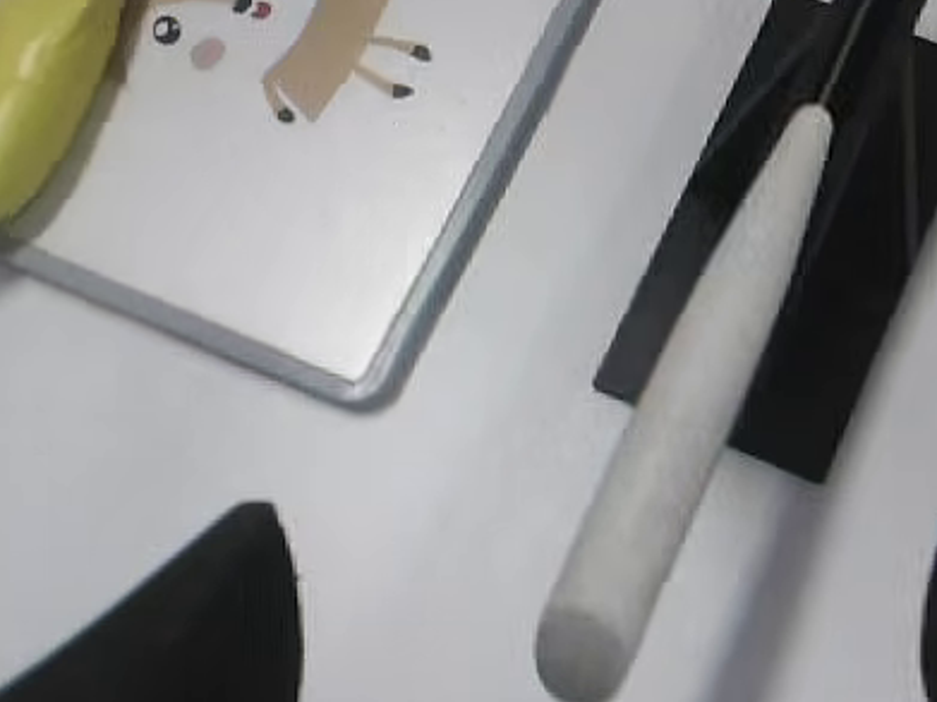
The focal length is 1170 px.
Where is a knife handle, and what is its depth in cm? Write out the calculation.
Position in the image: (684, 418)
Endpoints: (561, 700), (815, 105)
Apparent size = √((815 - 561)² + (700 - 105)²) = 647 px
Physical size ≈ 12.9 cm
Distance from the camera = focal length × physical size / apparent size = 1170 × 12.9 / 647 = 23.3 cm
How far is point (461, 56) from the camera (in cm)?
39.0
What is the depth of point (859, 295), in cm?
36.8
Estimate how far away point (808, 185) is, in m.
0.240
